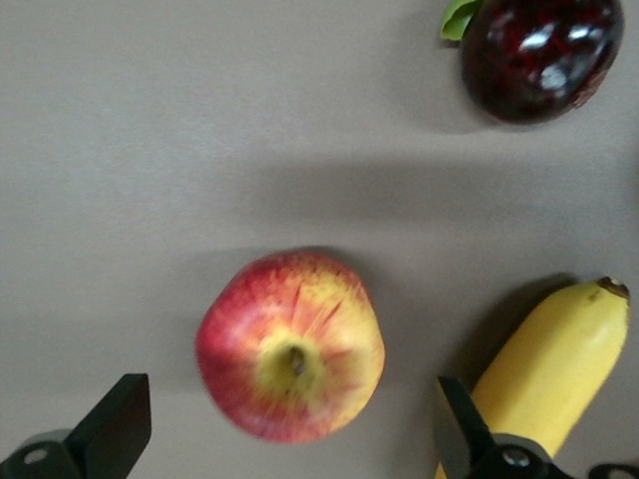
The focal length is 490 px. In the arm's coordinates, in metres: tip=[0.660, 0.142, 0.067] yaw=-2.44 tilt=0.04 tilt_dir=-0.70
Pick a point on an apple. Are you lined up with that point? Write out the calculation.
Apple: pixel (288, 339)
Going straight down, the gripper lands at: (294, 384)
Offset right in the picture ≈ -0.002 m
Offset up in the picture ≈ 0.018 m
Picture right, in the arm's axes = (cos(yaw), sin(yaw)) = (cos(-2.44), sin(-2.44)) = (-0.764, -0.645)
Picture up, in the arm's axes = (-sin(yaw), cos(yaw)) = (0.645, -0.764)
Move = offset right × picture right + offset up × picture up = -0.002 × (-0.764, -0.645) + 0.018 × (0.645, -0.764) = (0.013, -0.012) m
Target = tip + move = (0.660, 0.142) + (0.013, -0.012) = (0.673, 0.130) m
Length of the move = √(0.013² + (-0.012)²) = 0.018 m
Lined up (within 0.02 m)? 0.018 < 0.02, so yes
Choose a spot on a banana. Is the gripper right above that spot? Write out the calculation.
Banana: pixel (533, 394)
Going straight down, the gripper lands at: (294, 384)
Offset right in the picture ≈ 0.100 m
Offset up in the picture ≈ -0.015 m
Picture right, in the arm's axes = (cos(yaw), sin(yaw)) = (cos(-2.44), sin(-2.44)) = (-0.764, -0.645)
Picture up, in the arm's axes = (-sin(yaw), cos(yaw)) = (0.645, -0.764)
Move = offset right × picture right + offset up × picture up = 0.100 × (-0.764, -0.645) + (-0.015) × (0.645, -0.764) = (-0.086, -0.053) m
Target = tip + move = (0.660, 0.142) + (-0.086, -0.053) = (0.574, 0.089) m
Length of the move = √((-0.086)² + (-0.053)²) = 0.101 m
Lined up (within 0.02 m)? 0.101 ≥ 0.02, so no
